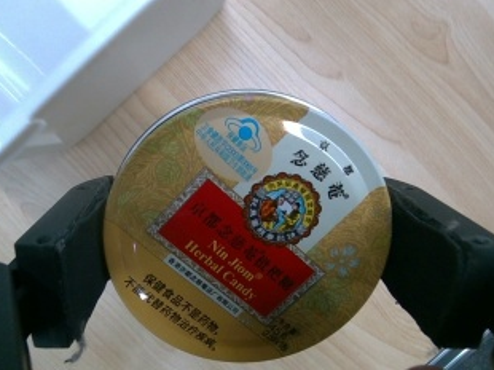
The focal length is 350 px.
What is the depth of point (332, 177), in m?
0.078
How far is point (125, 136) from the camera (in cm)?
24.0
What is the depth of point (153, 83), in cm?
23.6
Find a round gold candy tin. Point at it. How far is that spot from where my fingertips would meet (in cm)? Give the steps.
Where the fingertips would meet: at (240, 198), depth ≈ 11.2 cm
Round gold candy tin: at (247, 225), depth ≈ 7.9 cm
Forward = object depth − fingertip depth = 7.9 − 11.2 = -3.3 cm
Right of the fingertips ≈ -0.1 cm
Down from the fingertips ≈ 0.4 cm
Total distance = √(forward² + right² + down²) = √((-3.3)² + (-0.1)² + 0.4²) = 3.3 cm
